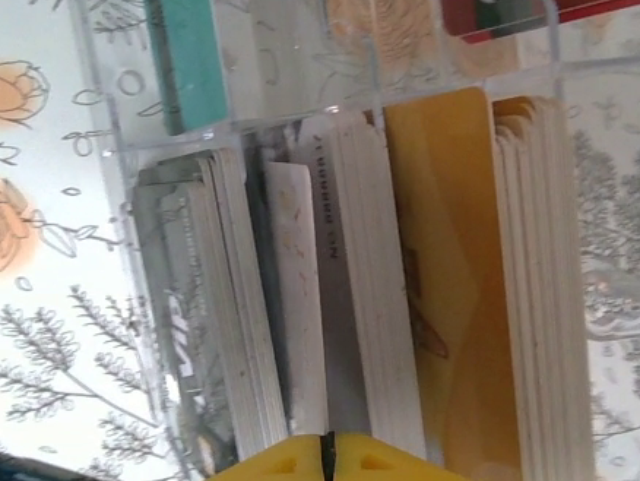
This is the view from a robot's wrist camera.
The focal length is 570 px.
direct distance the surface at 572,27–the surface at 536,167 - 146 mm
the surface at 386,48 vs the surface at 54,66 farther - the surface at 386,48
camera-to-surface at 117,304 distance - 172 mm
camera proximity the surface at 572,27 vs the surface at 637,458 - the surface at 572,27
